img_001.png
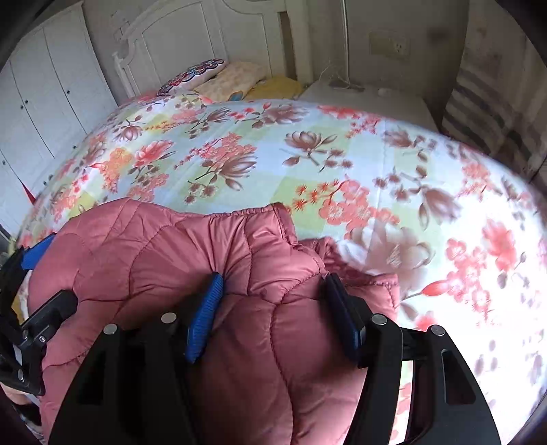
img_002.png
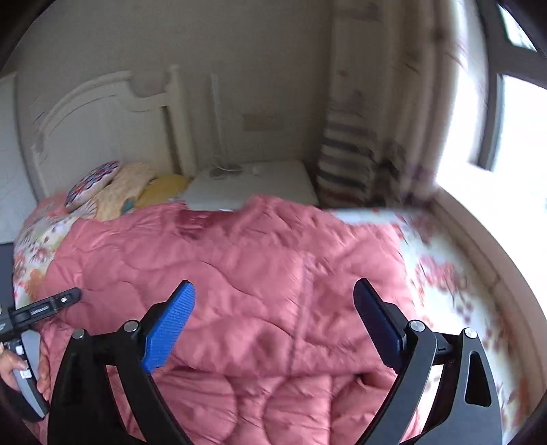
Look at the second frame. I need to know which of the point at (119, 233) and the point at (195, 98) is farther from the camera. point at (195, 98)
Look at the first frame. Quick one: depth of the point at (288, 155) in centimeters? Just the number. 23.9
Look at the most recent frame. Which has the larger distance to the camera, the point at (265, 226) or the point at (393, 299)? point at (265, 226)
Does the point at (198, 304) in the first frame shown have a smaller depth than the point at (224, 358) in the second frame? Yes.
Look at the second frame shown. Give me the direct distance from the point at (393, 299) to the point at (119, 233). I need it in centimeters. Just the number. 41.3
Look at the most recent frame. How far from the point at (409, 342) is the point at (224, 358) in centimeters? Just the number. 14.3
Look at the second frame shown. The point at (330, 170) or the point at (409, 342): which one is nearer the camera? point at (409, 342)
